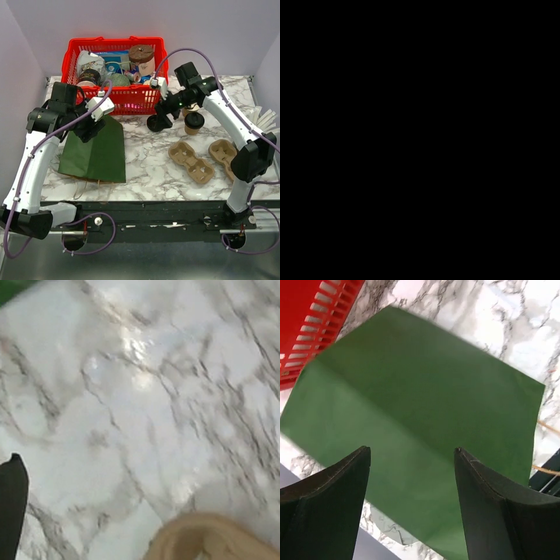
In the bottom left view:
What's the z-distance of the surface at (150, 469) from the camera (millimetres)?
371 millimetres

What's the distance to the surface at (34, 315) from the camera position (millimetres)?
390 millimetres

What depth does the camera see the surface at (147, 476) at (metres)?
0.373 metres

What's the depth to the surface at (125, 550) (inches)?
15.1 inches

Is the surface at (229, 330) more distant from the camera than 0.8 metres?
No

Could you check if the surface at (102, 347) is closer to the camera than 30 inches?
Yes

